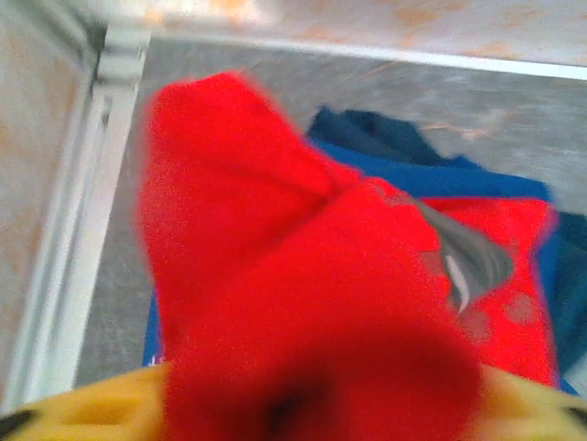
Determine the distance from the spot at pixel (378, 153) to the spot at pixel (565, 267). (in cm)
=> 13.4
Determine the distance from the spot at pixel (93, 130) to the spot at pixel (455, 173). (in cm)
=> 29.0
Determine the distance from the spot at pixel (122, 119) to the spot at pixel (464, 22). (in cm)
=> 28.0
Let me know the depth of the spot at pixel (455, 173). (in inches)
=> 9.0
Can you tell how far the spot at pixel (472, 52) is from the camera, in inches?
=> 11.7
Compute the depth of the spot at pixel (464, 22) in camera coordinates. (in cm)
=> 27.8
